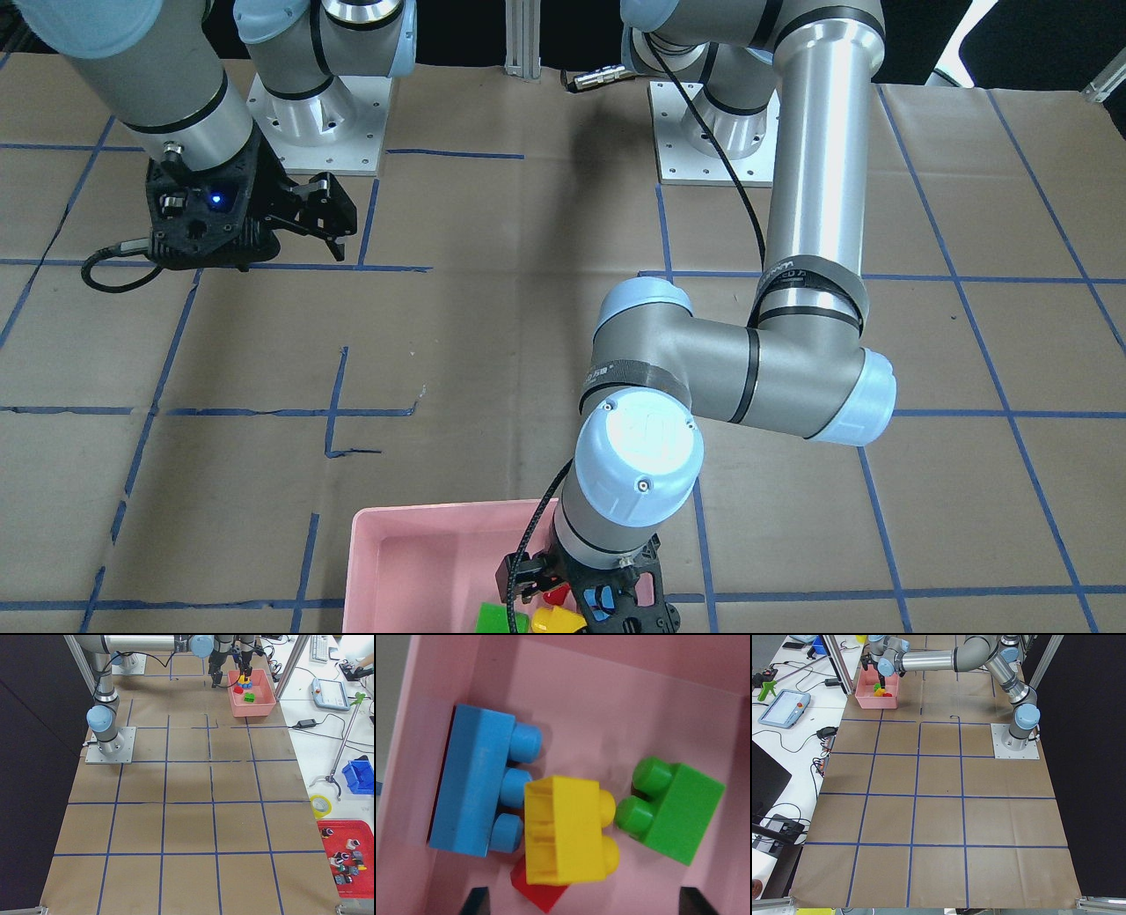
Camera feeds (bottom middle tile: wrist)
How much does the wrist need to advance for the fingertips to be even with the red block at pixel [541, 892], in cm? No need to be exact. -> 7 cm ahead.
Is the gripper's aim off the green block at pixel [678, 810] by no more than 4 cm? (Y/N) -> N
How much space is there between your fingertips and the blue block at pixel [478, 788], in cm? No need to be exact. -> 10 cm, roughly.
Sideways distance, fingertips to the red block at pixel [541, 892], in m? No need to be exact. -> 0.03 m to the left, more or less.
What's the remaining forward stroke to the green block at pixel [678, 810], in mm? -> It's 81 mm.
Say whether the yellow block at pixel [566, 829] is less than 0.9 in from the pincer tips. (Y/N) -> N
